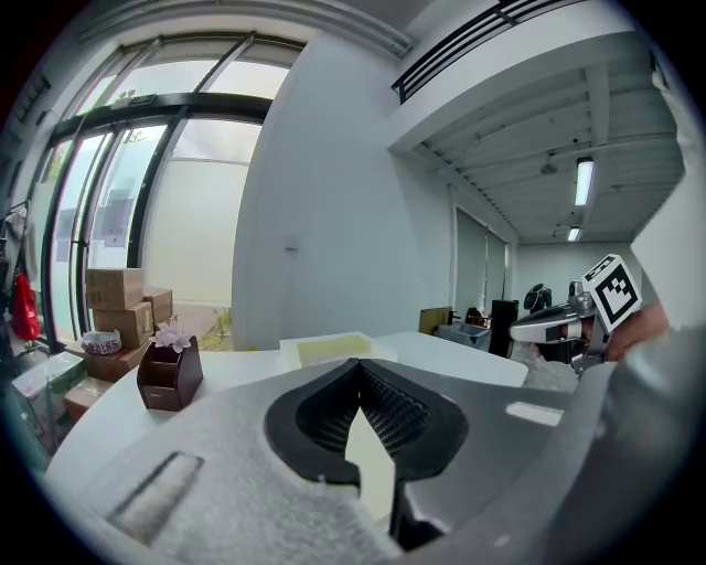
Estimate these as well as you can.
* **estimated depth of the spot at x=424, y=290:** 1.71 m
* **far object the folder seen at x=332, y=349 vs the spot at x=402, y=194:** the spot at x=402, y=194
* **the spot at x=421, y=344 vs the spot at x=393, y=310 nearer:** the spot at x=421, y=344
* **the spot at x=438, y=141 observed depth:** 1.49 m
